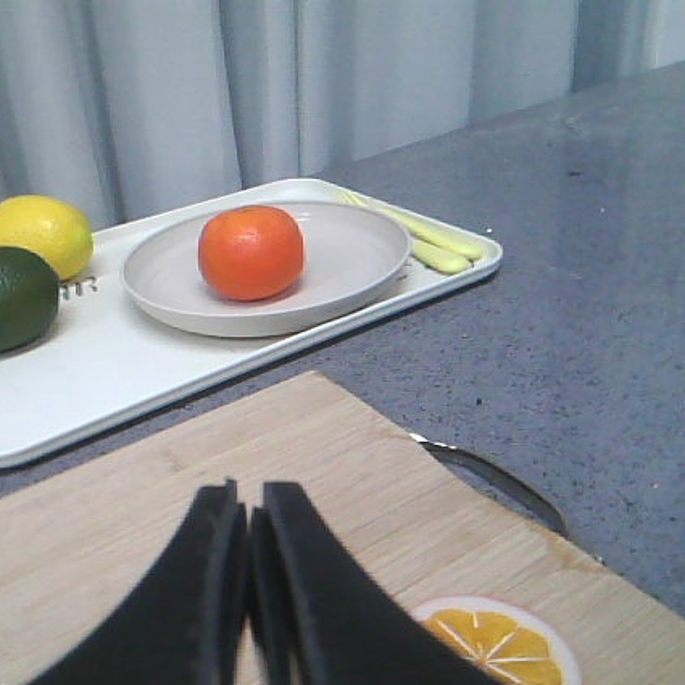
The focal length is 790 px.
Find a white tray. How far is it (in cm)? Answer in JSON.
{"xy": [108, 363], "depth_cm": 47.8}
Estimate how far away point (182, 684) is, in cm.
6.4
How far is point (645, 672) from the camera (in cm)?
24.2
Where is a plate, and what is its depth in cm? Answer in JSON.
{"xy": [355, 249], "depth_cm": 59.5}
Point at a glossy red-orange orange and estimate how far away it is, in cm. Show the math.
Pixel: (252, 245)
Edge pixels: (199, 253), (303, 253)
Span in pixels = 303 - 199 = 104 px
True span: about 6.7 cm
Depth = focal length * true span / span in pixels = 790 * 6.7 / 104 = 50.9 cm
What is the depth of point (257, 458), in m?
0.361
